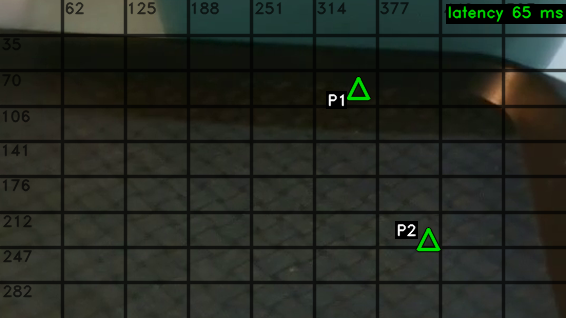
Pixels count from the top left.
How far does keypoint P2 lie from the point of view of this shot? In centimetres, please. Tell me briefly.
Roughly 32 centimeters from the viewpoint.
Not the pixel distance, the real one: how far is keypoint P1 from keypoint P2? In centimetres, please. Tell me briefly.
~9 centimeters
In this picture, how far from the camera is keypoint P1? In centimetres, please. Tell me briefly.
40 centimeters or so.
